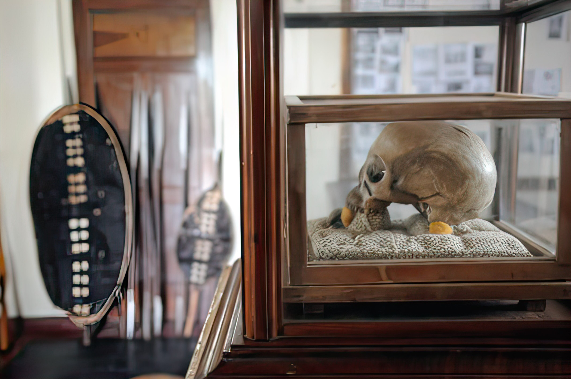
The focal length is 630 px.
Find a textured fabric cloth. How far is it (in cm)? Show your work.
Position in the image: (410, 244)
Edge pixels: (309, 239), (530, 253)
Span in pixels = sqrt((530 - 309)**2 + (253 - 239)**2) = 221 px
Physical span ~ 29.0 cm
Depth = focal length * physical span / span in pixels = 630 * 29.0 / 221 = 82.7 cm
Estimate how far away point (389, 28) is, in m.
0.864
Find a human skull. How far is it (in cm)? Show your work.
Position in the image: (428, 171)
Edge pixels: (362, 166), (495, 176)
Span in pixels = sqrt((495 - 362)**2 + (176 - 166)**2) = 133 px
Physical span ~ 17.2 cm
Depth = focal length * physical span / span in pixels = 630 * 17.2 / 133 = 81.5 cm
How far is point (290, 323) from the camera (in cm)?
82.1
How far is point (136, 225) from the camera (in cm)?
111.1
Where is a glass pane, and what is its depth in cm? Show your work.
Position in the image: (423, 175)
Edge pixels: (306, 192), (557, 181)
Span in pixels = sqrt((557 - 306)**2 + (192 - 181)**2) = 251 px
Physical span ~ 32.6 cm
Depth = focal length * physical span / span in pixels = 630 * 32.6 / 251 = 81.8 cm
